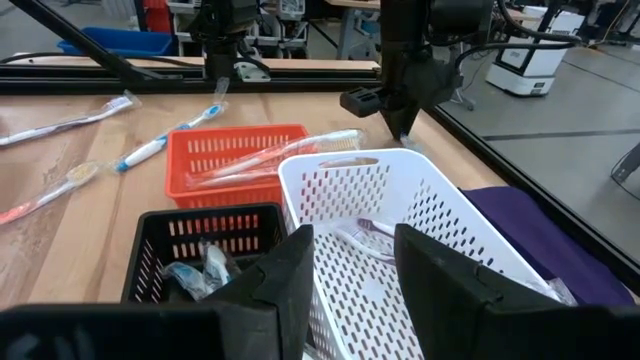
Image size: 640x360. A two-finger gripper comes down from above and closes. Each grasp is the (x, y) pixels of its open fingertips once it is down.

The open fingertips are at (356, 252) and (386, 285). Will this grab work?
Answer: No

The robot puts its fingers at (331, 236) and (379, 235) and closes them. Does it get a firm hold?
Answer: No

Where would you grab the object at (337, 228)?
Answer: [[332, 245], [357, 238]]

